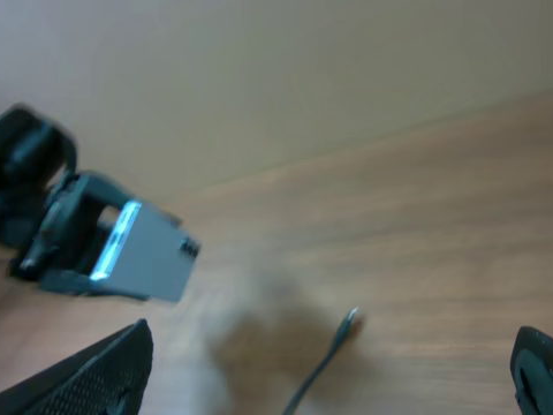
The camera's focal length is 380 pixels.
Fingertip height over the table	0.215 metres
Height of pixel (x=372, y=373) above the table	0.000 metres
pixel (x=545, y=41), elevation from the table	0.074 metres
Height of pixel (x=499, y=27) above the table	0.112 metres
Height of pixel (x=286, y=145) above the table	0.039 metres
